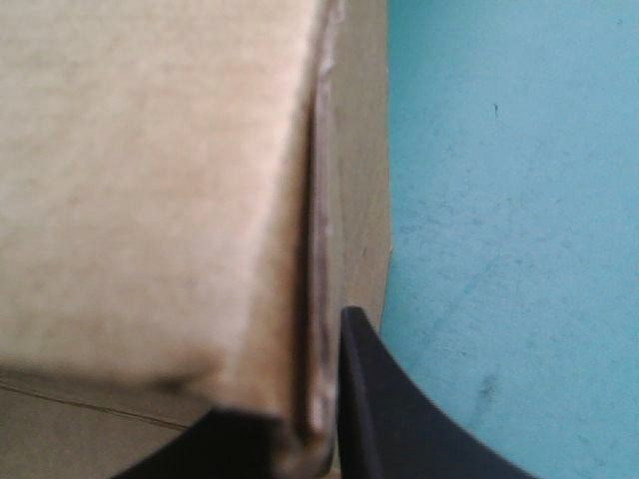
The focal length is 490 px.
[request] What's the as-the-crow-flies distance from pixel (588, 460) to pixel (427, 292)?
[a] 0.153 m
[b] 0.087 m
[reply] b
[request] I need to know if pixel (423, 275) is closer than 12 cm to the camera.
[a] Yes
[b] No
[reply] b
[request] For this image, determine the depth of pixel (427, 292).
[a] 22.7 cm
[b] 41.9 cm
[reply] a
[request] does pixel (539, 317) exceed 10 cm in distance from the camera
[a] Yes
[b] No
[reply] a
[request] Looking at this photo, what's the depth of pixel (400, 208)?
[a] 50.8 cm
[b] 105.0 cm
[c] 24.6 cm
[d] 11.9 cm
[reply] c
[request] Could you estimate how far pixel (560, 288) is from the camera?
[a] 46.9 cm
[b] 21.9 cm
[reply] b
